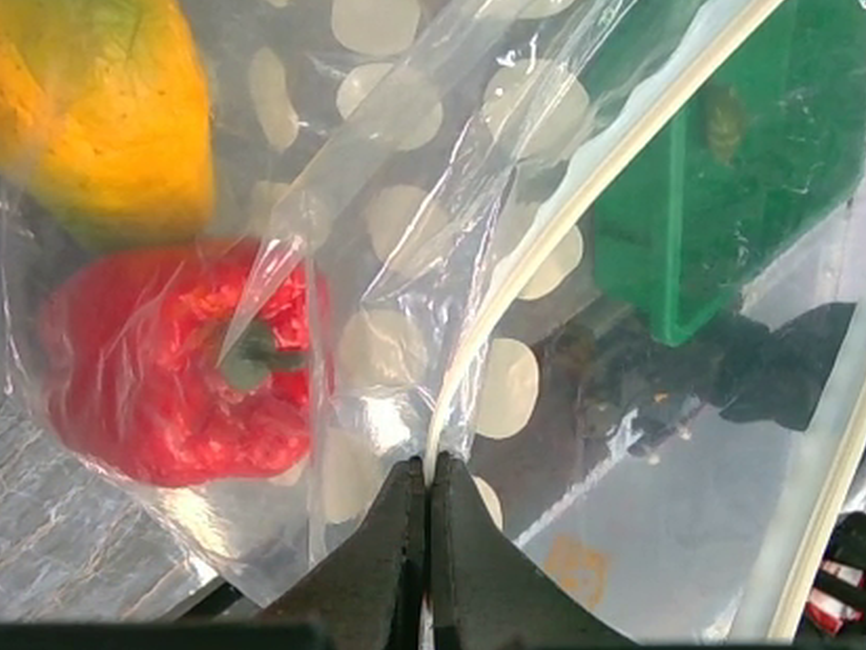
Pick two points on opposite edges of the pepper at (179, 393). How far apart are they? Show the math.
True size ~ 6.3 cm
Endpoints: (167, 250), (187, 484)
Size in the image = sqrt((187 - 167)**2 + (484 - 250)**2) = 235 px
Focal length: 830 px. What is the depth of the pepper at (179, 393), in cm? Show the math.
Depth = focal length * true size / size in the image = 830 * 6.3 / 235 = 22.3 cm
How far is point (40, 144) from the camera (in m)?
0.201
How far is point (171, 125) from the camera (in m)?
0.209
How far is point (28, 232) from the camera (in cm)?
24.1
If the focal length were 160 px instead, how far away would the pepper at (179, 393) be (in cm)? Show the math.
Depth = focal length * true size / size in the image = 160 * 6.3 / 235 = 4.3 cm
